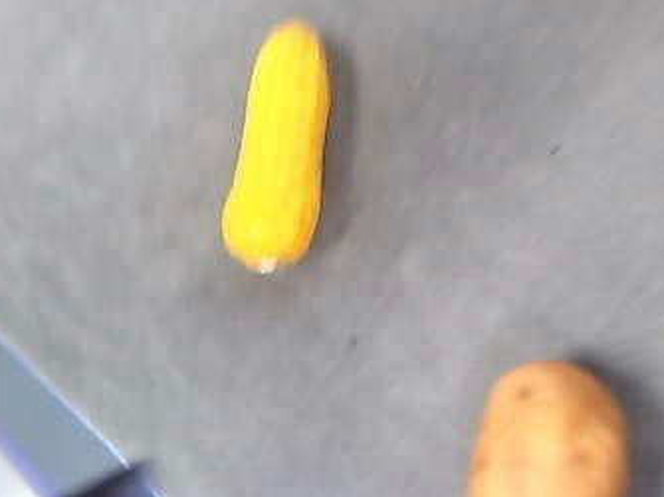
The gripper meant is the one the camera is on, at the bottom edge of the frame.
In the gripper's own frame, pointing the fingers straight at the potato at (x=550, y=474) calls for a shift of 4 centimeters to the right and 11 centimeters down.
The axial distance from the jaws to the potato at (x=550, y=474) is 18 centimeters.
